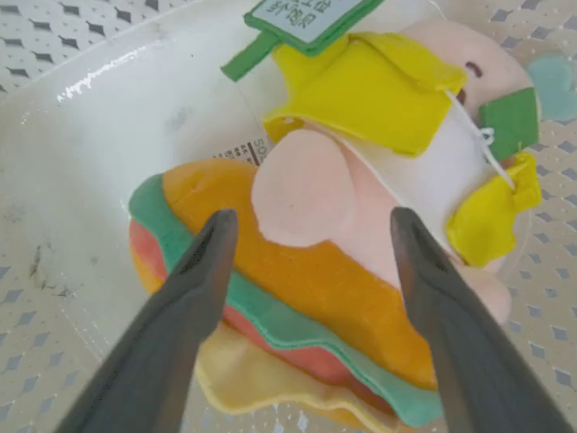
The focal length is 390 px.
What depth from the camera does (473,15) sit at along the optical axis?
157mm

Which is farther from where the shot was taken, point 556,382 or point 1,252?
point 1,252

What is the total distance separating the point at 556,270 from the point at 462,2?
0.417 feet

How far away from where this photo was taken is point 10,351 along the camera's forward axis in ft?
0.600

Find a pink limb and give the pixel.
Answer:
(302, 191)

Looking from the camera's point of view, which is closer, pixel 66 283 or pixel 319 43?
pixel 319 43

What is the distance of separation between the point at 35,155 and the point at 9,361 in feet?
0.318

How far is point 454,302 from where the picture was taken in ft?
0.228

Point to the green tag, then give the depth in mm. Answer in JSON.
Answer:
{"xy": [317, 1], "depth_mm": 139}

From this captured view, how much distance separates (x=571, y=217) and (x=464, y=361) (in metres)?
0.140

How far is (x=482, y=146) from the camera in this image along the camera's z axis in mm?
123

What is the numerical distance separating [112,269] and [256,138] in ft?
0.358

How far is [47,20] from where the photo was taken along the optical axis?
0.149 meters

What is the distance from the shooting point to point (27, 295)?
0.199 meters

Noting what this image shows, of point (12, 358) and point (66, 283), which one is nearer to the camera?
point (12, 358)

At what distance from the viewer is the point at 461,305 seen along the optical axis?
0.068 m

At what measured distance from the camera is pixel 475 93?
128mm

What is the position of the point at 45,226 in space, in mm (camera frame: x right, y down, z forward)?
(-128, 5, 213)

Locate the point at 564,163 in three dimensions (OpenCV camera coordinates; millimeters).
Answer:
(118, -22, 154)

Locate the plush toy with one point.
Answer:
[373, 160]
